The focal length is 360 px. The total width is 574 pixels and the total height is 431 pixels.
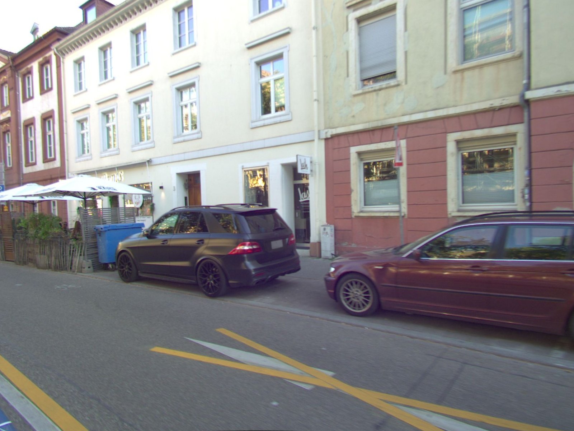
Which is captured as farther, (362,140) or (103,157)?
(103,157)

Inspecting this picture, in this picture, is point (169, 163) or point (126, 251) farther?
point (169, 163)

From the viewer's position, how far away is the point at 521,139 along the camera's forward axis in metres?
7.92

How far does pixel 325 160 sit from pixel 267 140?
85.2 inches

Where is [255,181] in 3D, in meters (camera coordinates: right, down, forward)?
(-1.06, -1.10, 12.01)

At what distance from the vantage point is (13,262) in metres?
12.5

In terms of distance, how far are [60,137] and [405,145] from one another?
18180 mm

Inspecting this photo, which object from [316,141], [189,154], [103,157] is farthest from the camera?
[103,157]

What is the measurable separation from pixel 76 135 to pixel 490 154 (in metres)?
18.6

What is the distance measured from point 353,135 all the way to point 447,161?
2511 millimetres

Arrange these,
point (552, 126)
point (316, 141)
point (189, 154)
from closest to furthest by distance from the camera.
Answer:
1. point (552, 126)
2. point (316, 141)
3. point (189, 154)

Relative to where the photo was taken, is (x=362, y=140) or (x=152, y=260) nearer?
(x=152, y=260)

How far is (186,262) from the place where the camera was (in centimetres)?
684

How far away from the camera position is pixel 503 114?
317 inches

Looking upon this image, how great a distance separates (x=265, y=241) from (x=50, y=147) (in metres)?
19.3

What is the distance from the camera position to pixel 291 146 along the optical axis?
11.1 meters

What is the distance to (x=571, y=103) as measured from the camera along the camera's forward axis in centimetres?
729

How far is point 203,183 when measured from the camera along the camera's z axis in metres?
13.1

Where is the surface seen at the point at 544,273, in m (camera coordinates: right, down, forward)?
(2.73, 0.60, 4.06)

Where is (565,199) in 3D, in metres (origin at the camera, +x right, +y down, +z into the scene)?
(5.36, -0.30, 7.38)

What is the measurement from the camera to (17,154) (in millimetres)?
21138

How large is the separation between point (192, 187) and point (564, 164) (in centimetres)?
1151

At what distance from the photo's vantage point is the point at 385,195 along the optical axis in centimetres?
994
